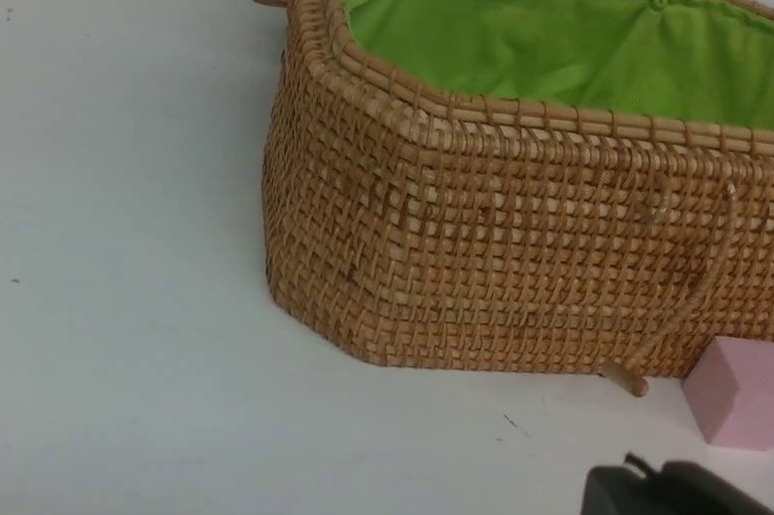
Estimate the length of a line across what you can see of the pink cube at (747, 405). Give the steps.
Actual span ~ 4.6 cm
Edge pixels: (743, 447), (755, 341)
Span in pixels = sqrt((755 - 743)**2 + (447 - 341)**2) = 107 px
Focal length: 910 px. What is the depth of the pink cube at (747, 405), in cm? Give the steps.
Depth = focal length * actual span / span in pixels = 910 * 4.6 / 107 = 39.1 cm
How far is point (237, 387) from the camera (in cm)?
37.4
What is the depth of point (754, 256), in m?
0.37
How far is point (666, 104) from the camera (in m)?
0.49
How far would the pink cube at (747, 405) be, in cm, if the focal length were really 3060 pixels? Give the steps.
Depth = focal length * actual span / span in pixels = 3060 * 4.6 / 107 = 131.6 cm
